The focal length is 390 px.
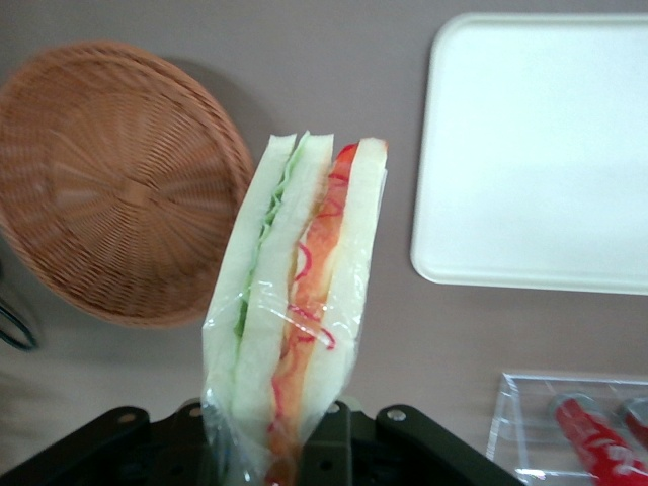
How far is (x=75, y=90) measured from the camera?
1.283 ft

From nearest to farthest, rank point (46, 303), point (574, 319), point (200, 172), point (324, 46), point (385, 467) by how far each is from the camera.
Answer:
1. point (385, 467)
2. point (324, 46)
3. point (200, 172)
4. point (574, 319)
5. point (46, 303)

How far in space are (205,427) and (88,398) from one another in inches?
23.18

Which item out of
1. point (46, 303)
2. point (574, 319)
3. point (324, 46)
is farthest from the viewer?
point (46, 303)

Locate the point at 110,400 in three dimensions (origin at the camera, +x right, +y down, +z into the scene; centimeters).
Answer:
(-31.5, 22.2, 56.9)

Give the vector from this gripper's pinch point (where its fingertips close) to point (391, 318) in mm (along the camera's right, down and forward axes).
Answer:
(91, 33, 318)

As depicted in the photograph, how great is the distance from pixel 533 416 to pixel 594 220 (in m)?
0.267

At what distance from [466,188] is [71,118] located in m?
0.425

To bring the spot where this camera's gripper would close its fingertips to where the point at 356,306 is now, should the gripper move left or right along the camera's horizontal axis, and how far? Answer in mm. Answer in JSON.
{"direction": "right", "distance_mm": 22}

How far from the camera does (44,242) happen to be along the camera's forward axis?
1.455ft

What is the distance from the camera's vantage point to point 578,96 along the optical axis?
377 millimetres

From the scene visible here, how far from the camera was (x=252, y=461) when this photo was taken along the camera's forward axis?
0.343 feet

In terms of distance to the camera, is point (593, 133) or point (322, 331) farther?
point (593, 133)

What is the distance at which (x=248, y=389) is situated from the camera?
109 mm

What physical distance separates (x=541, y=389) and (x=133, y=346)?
1.767ft

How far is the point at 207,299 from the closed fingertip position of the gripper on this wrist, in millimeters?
300

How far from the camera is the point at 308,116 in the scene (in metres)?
0.409

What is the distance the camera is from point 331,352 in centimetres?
11.4

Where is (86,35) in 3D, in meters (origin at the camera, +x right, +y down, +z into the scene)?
(-0.247, -0.218, 0.401)

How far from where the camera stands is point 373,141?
16.4 centimetres

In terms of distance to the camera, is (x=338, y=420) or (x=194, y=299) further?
(x=194, y=299)

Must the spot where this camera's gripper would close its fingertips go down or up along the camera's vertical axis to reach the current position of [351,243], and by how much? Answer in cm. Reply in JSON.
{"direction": "up", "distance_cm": 5.4}

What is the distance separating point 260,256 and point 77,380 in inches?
22.74

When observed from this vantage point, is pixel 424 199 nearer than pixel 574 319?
Yes

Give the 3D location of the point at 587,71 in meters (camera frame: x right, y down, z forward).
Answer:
(0.247, -0.167, 0.369)

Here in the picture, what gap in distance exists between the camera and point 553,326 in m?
0.464

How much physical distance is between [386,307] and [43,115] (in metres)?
0.426
